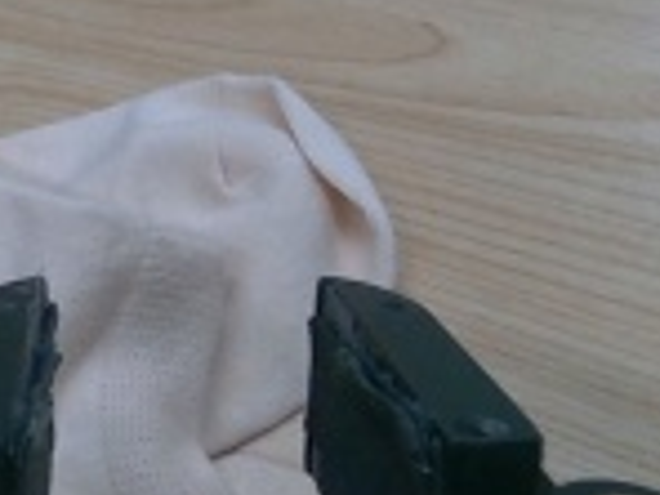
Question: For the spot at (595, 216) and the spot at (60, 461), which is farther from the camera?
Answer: The spot at (595, 216).

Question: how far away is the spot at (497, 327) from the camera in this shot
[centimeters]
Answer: 17.1 cm.

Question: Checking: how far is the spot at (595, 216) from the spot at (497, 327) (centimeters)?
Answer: 2.9 cm.

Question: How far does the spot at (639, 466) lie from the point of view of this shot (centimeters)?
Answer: 15.7 cm.

